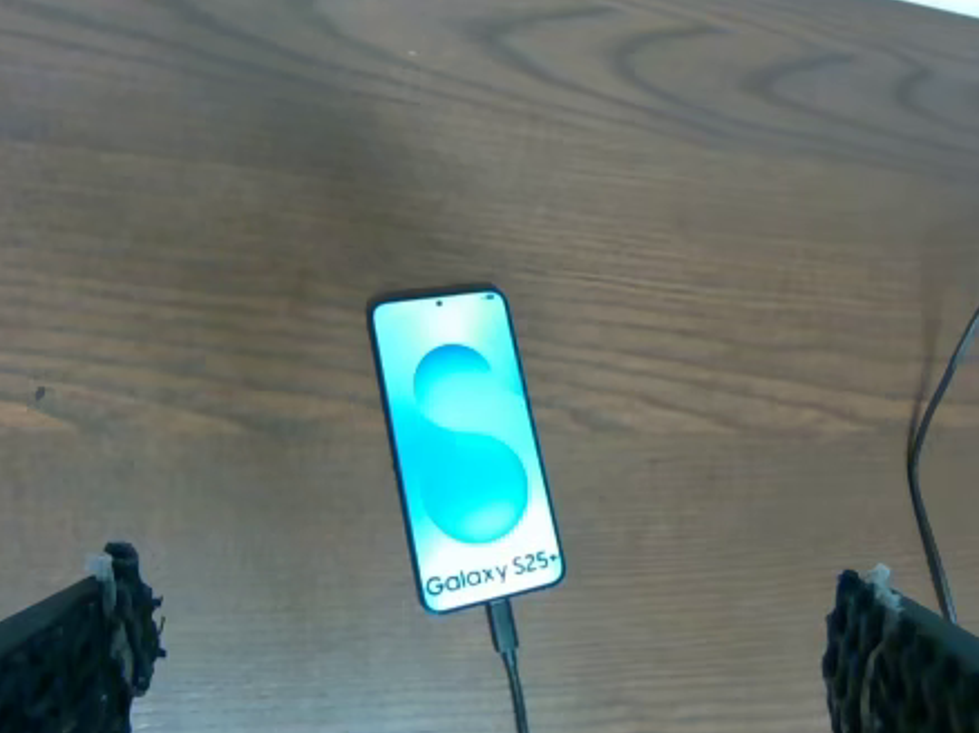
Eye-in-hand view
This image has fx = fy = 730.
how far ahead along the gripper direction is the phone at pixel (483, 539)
21.2 cm

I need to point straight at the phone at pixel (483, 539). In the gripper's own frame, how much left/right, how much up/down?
left by 0.7 cm and down by 16.2 cm

